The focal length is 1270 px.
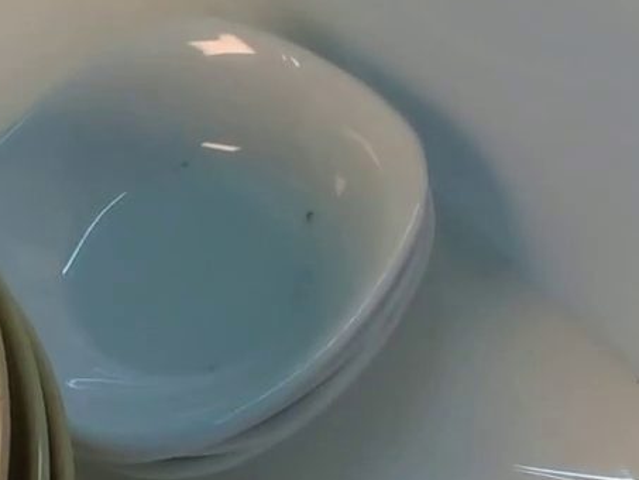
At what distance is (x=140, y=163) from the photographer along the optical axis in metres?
0.375

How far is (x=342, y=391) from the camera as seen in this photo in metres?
0.320

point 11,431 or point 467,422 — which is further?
point 467,422

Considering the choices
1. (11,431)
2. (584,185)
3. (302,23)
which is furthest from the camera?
(302,23)

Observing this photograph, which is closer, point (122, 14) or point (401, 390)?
point (401, 390)

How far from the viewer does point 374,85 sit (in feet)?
1.223

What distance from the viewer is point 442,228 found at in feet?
1.234

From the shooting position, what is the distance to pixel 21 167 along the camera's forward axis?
0.362 meters

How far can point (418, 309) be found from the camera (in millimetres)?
361

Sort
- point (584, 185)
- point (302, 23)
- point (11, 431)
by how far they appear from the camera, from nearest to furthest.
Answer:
point (11, 431) → point (584, 185) → point (302, 23)

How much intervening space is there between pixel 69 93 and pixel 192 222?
5.2cm

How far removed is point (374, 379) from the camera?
1.152ft

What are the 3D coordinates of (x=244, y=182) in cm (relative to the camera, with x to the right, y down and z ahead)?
(-2.2, -1.7, 36.9)

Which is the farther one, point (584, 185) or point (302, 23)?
point (302, 23)

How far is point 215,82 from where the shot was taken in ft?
1.212

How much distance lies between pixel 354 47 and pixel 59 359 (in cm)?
12.2

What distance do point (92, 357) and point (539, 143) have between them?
0.429 ft

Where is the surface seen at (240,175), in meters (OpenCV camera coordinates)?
(-0.023, -0.019, 0.370)

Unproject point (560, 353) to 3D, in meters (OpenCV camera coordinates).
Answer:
(0.065, 0.031, 0.346)

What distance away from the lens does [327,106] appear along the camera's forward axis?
352 millimetres

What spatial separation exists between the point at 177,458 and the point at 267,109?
0.358 ft

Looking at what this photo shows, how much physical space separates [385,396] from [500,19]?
0.109 metres

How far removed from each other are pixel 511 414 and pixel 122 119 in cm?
14.0
